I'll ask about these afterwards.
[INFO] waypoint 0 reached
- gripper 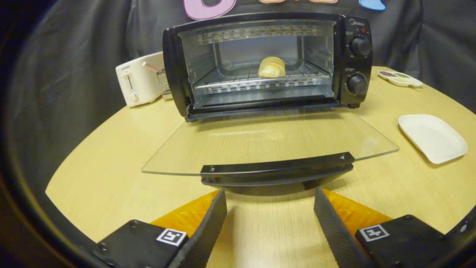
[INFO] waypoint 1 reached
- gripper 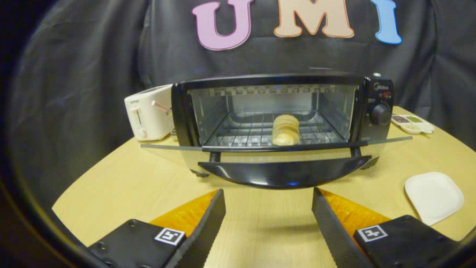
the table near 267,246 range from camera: 0.178 m
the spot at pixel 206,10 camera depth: 0.593 m
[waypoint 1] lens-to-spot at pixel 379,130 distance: 0.210 m
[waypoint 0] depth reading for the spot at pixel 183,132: 0.316 m
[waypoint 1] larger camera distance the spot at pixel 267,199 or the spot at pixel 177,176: the spot at pixel 177,176
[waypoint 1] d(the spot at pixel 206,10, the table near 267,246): 0.916 m
